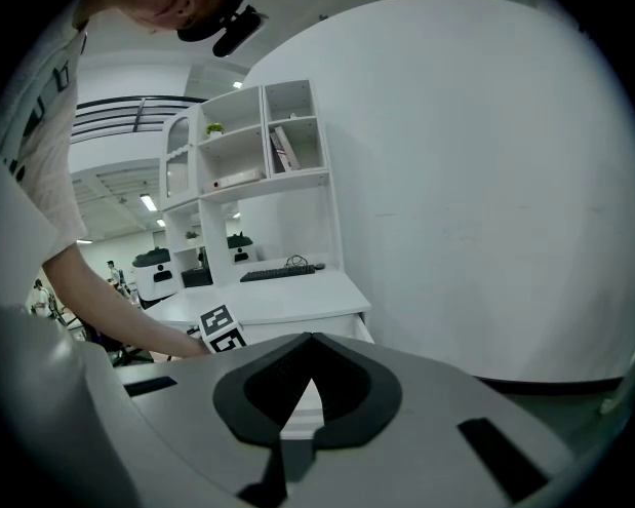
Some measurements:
Operator: ok so the point at 254,122 and the point at 282,125, which one is further away from the camera in this shot
Use a full sentence.
Robot: Of the point at 254,122 and the point at 282,125, the more distant from the viewpoint is the point at 254,122.
Operator: Between the point at 289,127 and the point at 227,163, what's closest to the camera? Use a full sentence.
Robot: Comparing how far the point at 289,127 and the point at 227,163 are from the camera, the nearer is the point at 289,127.
Operator: From this vantage point, how far off is the point at 235,171? Use a full sentence.
Robot: The distance from the camera to the point at 235,171 is 86.4 cm.
Operator: Estimate the distance between the camera and the point at 197,133. Use a full sentence.
Robot: The estimated depth of the point at 197,133 from the camera is 60.5 cm.
Operator: In three-dimensional space, how far apart are the point at 235,171 and the point at 234,187? Use a full sentence.
Robot: The segment joining the point at 235,171 and the point at 234,187 has a length of 29.7 cm.
